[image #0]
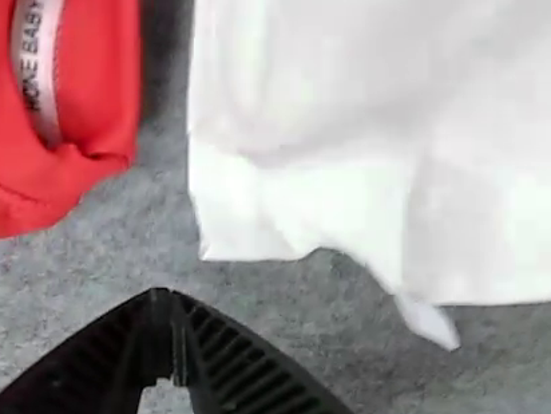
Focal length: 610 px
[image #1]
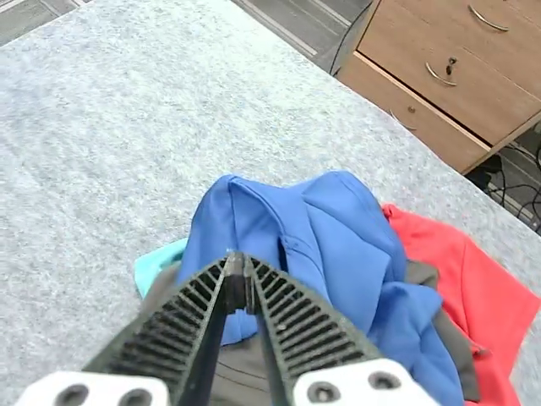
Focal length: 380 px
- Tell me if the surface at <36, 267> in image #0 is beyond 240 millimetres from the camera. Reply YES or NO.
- NO.
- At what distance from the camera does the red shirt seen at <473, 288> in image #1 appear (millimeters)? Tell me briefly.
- The depth is 341 millimetres.
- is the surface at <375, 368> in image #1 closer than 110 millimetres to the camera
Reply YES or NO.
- YES.
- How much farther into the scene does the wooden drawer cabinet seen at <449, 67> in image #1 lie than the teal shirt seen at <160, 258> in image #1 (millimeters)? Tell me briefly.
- By about 790 millimetres.
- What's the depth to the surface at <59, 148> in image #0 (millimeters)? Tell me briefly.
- About 139 millimetres from the camera.
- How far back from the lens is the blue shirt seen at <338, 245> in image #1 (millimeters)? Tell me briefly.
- 258 millimetres, roughly.
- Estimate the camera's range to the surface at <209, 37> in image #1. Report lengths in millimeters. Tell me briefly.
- It's roughly 437 millimetres from the lens.
